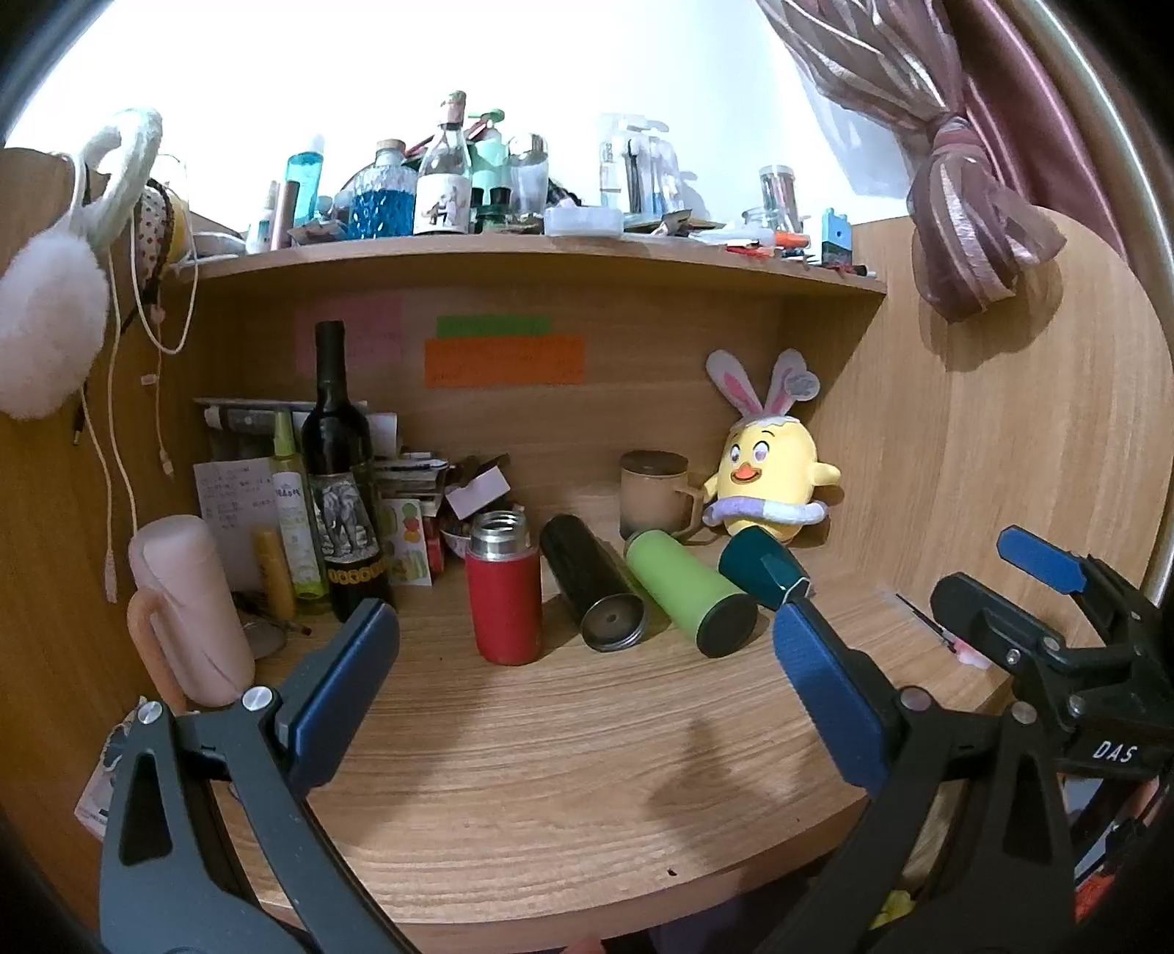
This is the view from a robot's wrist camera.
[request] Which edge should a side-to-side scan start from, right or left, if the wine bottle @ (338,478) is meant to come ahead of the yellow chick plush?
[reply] left
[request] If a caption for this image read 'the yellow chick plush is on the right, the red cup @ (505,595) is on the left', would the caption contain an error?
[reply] no
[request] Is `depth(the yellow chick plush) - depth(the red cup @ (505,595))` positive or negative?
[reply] positive
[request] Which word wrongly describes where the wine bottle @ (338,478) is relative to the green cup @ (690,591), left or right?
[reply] right
